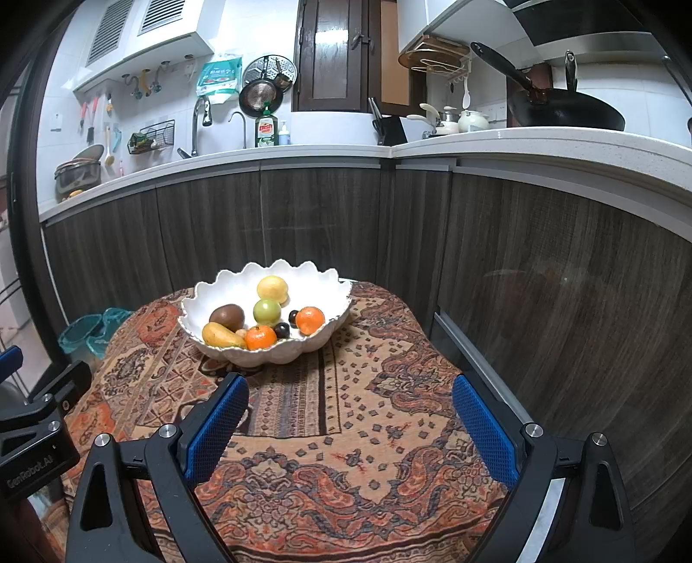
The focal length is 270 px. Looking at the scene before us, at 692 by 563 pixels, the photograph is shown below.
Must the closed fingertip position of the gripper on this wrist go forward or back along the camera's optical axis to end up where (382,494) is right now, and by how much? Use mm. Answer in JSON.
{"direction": "forward", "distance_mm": 63}

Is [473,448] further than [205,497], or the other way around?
[473,448]

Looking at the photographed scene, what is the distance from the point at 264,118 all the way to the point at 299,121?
19.2cm

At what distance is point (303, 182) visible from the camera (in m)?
0.793

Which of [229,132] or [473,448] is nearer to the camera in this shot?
[473,448]

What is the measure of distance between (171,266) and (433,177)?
0.915m

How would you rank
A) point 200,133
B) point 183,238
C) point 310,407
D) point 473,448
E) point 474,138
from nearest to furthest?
1. point 473,448
2. point 310,407
3. point 474,138
4. point 183,238
5. point 200,133

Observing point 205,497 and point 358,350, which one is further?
point 358,350

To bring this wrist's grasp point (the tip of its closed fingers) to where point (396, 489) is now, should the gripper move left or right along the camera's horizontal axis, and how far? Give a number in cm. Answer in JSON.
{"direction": "right", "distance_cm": 4.2}

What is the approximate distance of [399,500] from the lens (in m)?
0.185

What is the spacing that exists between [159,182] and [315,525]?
3.312 ft

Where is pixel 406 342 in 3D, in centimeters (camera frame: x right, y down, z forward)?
(8.7, 6.9, 40.5)

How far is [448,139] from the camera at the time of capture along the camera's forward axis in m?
0.431

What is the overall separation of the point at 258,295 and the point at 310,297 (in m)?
0.099

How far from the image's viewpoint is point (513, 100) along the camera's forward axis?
1.426ft

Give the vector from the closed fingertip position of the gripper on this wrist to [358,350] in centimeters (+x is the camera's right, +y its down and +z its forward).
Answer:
(1.1, 4.0, 26.0)

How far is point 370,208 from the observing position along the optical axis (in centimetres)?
86.7

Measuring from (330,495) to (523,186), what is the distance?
439 mm

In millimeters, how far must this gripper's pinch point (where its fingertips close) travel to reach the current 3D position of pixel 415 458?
168

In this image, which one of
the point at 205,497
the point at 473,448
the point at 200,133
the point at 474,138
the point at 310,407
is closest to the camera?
the point at 205,497

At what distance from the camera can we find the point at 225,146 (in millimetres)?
1094

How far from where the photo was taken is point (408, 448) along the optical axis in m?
0.237

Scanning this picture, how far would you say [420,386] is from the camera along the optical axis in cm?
31.8

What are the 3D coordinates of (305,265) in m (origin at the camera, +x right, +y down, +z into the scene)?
(-0.087, -0.065, 0.517)

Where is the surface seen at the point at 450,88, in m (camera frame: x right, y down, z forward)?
(0.532, -1.110, 1.015)

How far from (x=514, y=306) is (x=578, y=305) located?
0.412 ft

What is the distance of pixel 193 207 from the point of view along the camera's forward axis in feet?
2.486
